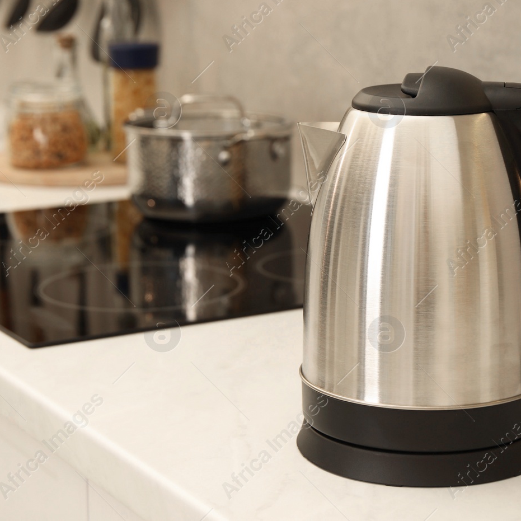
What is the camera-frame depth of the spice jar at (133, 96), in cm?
242.2
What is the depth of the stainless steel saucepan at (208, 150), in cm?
196.7
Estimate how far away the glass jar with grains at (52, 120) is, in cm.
240.7
